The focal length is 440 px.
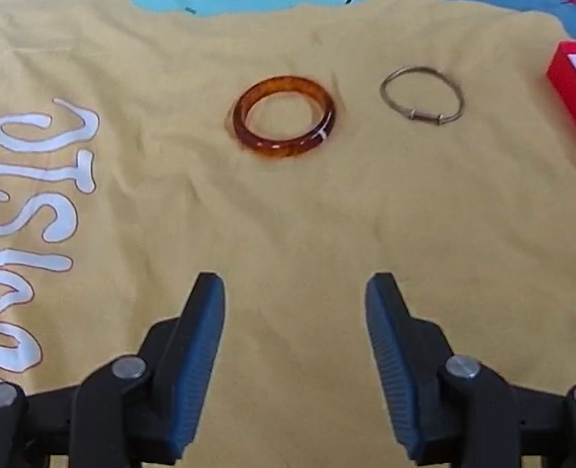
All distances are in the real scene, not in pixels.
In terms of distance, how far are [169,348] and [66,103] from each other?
0.321 m

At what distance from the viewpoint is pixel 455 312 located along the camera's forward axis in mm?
233

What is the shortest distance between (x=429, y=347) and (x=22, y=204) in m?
0.292

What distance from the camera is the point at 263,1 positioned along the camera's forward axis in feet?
1.339

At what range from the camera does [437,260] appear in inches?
9.94

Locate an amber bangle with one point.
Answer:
(284, 126)

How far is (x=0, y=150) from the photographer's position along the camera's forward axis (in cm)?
30.3

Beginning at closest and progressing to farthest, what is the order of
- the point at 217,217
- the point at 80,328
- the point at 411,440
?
the point at 411,440 < the point at 80,328 < the point at 217,217

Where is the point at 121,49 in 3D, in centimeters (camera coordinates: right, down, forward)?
(-16.1, -17.2, 37.2)

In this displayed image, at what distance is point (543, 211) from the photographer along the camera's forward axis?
26.4cm

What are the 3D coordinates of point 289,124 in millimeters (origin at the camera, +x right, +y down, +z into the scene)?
(1, -80, 315)

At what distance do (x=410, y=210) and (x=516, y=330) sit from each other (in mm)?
103

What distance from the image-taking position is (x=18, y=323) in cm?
22.2

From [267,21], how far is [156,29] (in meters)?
0.113

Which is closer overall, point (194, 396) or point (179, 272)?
point (194, 396)

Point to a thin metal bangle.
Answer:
(421, 93)

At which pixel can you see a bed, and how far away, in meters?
(30, 60), 0.364 meters

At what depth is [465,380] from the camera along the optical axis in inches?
3.03

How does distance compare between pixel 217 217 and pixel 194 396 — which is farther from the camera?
pixel 217 217

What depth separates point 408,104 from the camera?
0.325 metres
